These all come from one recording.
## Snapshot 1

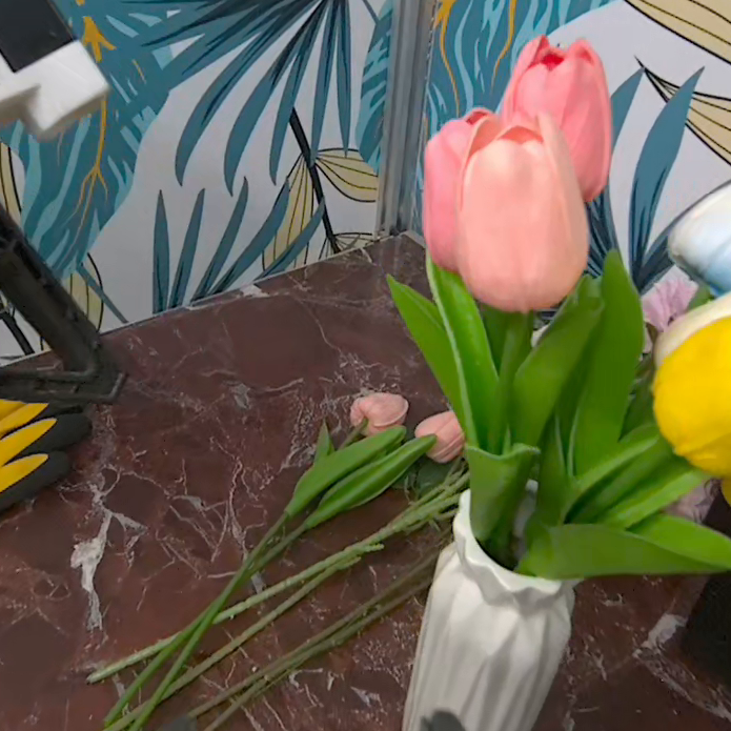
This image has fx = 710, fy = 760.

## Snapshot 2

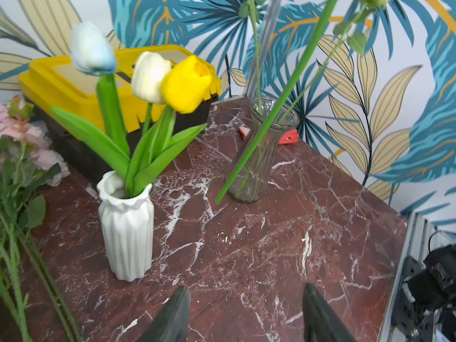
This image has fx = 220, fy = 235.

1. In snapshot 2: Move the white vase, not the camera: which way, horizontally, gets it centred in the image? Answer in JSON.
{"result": "right"}
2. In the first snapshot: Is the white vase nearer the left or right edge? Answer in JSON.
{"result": "right"}
